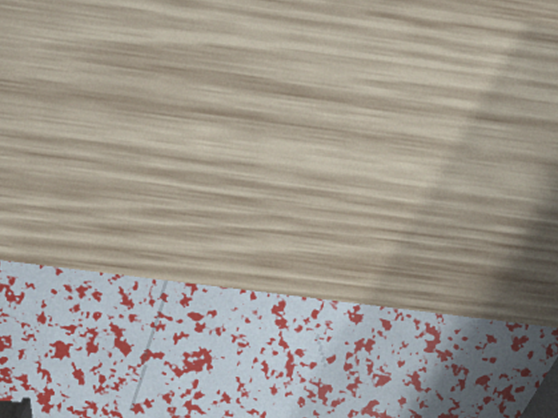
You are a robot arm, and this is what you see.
how far away is the spot at pixel x=422, y=80 from the camera in this shot
[millimeters]
152 mm
Depth to the spot at pixel x=438, y=204, please. [millimeters]
157 mm
please estimate depth for the spot at pixel x=544, y=49
[millimeters]
152 mm
Is the spot at pixel x=37, y=143 less than 200 mm out from the lens? Answer yes or no.
yes
I'd like the distance from the camera to the spot at pixel x=265, y=169. [millimeters]
154 mm
Find the distance between the spot at pixel x=75, y=273 and the camera. [millimeters]
158 mm
Please report the distance between the lens and the spot at pixel x=195, y=197. [millimeters]
155 mm
